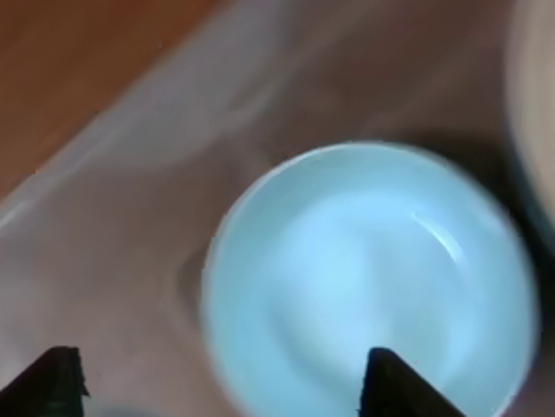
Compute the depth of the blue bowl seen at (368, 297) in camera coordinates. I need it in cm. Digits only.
27.8
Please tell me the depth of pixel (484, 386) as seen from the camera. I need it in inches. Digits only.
9.6
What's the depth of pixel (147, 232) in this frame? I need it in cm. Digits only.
32.5
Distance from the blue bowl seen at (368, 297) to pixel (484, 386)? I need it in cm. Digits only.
5.7
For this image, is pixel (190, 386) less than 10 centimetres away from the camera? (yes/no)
no
